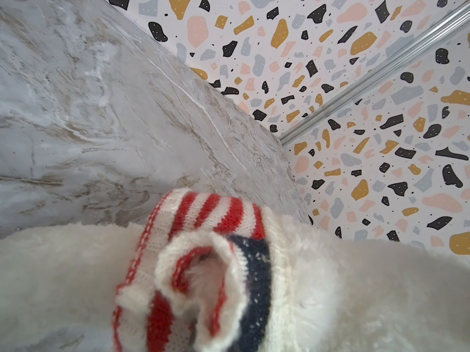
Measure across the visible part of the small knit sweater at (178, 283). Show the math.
Actual span ≈ 7.8 cm
Endpoints: (117, 288), (289, 275)
Apparent span = √((289 - 117)² + (288 - 275)²) = 172 px
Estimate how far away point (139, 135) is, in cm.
34.3
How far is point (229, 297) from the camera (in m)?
0.088
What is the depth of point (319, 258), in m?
0.120
